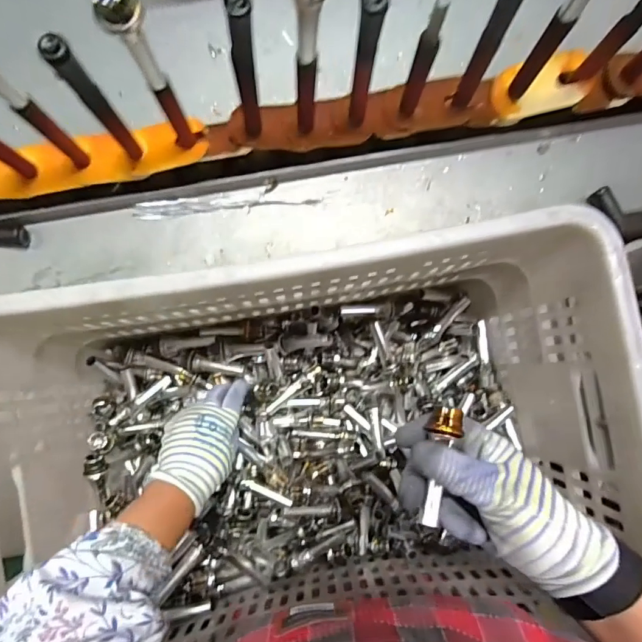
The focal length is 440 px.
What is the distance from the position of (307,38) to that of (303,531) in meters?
0.45

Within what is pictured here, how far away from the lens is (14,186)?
43.0 centimetres

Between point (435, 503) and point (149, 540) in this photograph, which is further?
point (149, 540)

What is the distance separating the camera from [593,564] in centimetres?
25.7

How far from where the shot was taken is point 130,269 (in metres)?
0.43

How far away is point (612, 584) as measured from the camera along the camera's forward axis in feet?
0.86

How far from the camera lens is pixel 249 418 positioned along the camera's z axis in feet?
1.74

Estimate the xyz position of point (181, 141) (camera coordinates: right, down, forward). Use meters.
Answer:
(-0.129, -0.164, 0.424)

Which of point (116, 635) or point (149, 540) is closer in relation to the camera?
point (116, 635)

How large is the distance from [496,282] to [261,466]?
34.5 centimetres

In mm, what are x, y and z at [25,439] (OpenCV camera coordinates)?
(-272, 111, 398)

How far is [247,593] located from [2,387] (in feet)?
1.07

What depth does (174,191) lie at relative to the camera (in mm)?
446

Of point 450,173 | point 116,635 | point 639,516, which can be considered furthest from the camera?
point 450,173

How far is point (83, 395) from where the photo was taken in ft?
1.65

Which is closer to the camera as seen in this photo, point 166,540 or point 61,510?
point 166,540

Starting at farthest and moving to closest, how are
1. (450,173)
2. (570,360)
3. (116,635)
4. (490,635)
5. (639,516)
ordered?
(450,173), (570,360), (639,516), (116,635), (490,635)

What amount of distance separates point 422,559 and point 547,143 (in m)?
0.47

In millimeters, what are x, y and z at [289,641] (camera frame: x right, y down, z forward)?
(-16, 168, 216)

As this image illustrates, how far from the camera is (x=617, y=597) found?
0.26 meters

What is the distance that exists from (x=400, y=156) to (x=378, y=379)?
268mm

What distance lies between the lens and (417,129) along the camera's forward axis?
0.45 m

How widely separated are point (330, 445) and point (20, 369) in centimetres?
34.1
